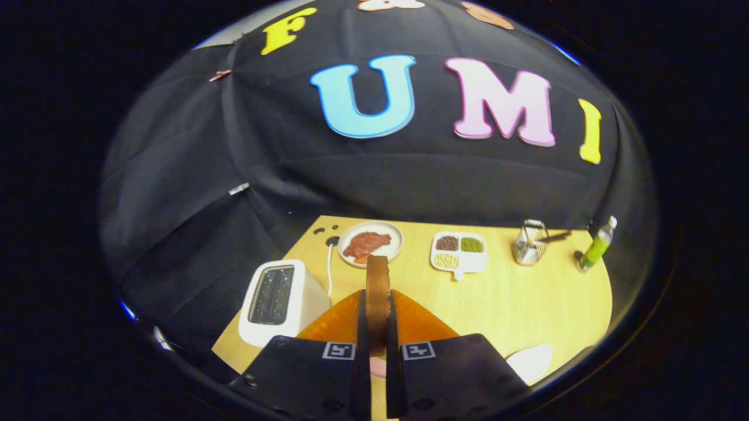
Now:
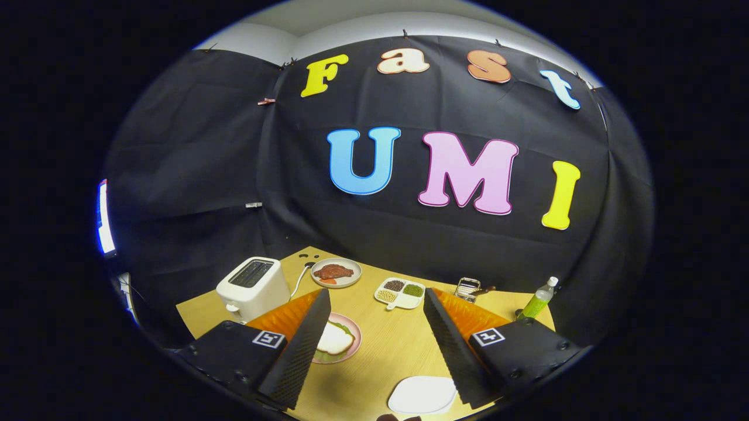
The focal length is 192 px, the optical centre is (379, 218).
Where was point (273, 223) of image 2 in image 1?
[269, 201]
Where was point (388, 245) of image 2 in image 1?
[424, 195]
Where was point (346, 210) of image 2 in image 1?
[359, 162]
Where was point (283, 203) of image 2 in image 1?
[274, 174]
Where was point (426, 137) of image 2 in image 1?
[449, 62]
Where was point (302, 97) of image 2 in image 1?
[264, 55]
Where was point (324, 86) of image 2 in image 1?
[291, 37]
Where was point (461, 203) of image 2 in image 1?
[505, 133]
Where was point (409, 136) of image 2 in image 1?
[426, 63]
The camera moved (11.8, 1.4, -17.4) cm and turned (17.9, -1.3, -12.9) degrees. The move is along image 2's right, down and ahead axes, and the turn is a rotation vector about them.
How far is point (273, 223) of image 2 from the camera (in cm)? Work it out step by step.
In image 1: (269, 201)
Lens distortion: too large to triangulate
Depth ~ 101.5 cm
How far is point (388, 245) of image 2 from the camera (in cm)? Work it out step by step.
In image 1: (424, 195)
Lens distortion: small
With the camera's turn undone = (424, 195) rotated by (-17.9, 1.3, 12.9) degrees = (427, 267)
Disparity in x = 427 - 388 = 39 px
Pixels from centre = 427 - 379 = 48 px
Depth = (focal length * move right - pixels from centre * move ahead) / disparity = (192 * 11.8 - 48 * (-17.4)) / 39 = (2265.6 - (-835.2)) / 39 = 3100.8 / 39 = 79.5 cm
